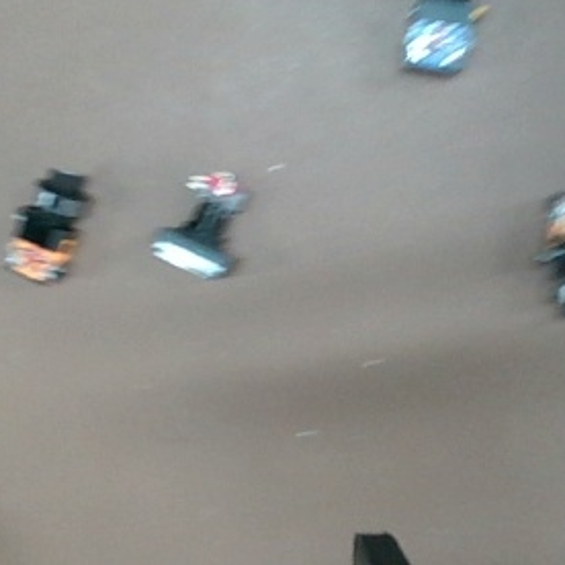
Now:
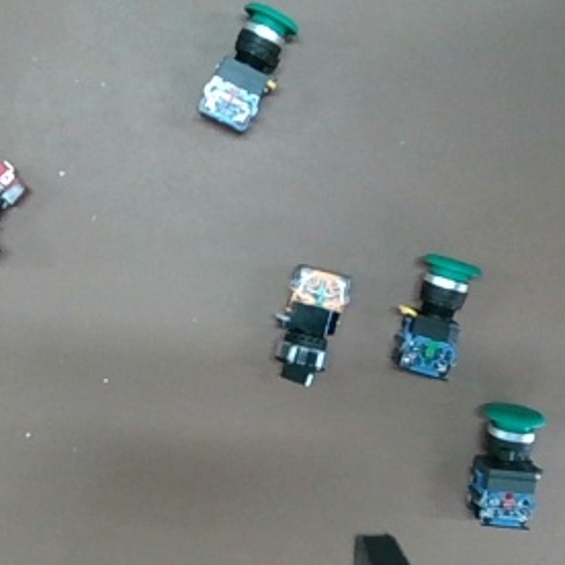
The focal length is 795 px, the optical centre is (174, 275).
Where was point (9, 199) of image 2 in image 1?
[231, 207]
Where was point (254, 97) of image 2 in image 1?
[464, 29]
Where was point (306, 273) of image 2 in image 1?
[564, 200]
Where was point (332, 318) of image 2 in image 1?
out of view
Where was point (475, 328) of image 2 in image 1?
out of view
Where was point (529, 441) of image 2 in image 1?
out of view
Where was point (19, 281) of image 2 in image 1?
[262, 285]
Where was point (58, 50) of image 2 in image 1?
[240, 45]
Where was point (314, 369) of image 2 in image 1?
out of view
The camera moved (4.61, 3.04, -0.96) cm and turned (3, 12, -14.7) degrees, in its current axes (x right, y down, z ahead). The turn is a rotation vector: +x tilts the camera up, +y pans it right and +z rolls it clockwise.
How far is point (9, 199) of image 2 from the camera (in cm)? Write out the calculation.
Match in image 1: (231, 207)
Lens distortion: small
Corrected for the turn = (231, 207) rotated by (-3, -12, 14.7) degrees = (76, 244)
Disparity in x = 76 − 9 = 67 px
Pixels from centre = 76 − 174 = -98 px
Depth = (focal length × move right − pixels from centre × move ahead) ÷ disparity = (795 × 4.61 − (-98) × (-0.96)) ÷ 67 = (3664.95 − 94.08) ÷ 67 = 3570.87 ÷ 67 = 53.3 cm
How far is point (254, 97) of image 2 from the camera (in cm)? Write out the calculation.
Match in image 1: (464, 29)
Lens distortion: small
Corrected for the turn = (464, 29) rotated by (-3, -12, 14.7) degrees = (329, 141)
Disparity in x = 329 − 254 = 75 px
Pixels from centre = 329 − 174 = 155 px
Depth = (focal length × move right − pixels from centre × move ahead) ÷ disparity = (795 × 4.61 − 155 × (-0.96)) ÷ 75 = (3664.95 − (-148.8)) ÷ 75 = 3813.75 ÷ 75 = 50.9 cm
